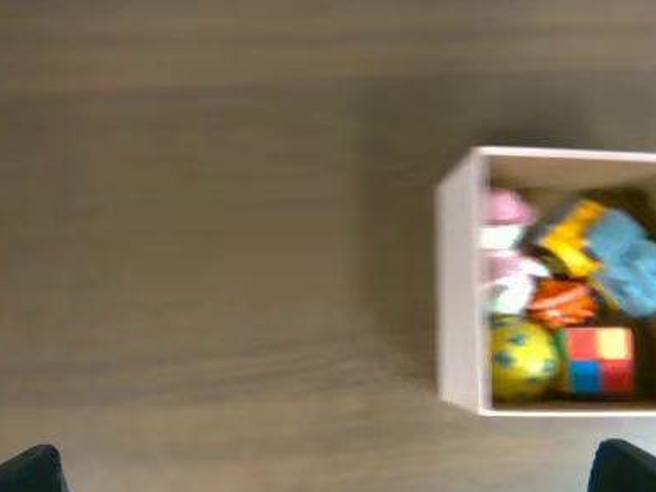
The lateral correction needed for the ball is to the right.
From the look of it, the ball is 41.6 centimeters from the camera.
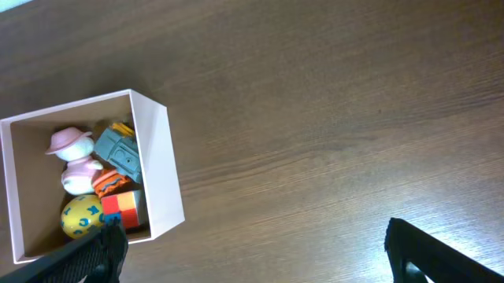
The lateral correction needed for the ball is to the left.
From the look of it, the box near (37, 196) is 36.0 centimeters from the camera.
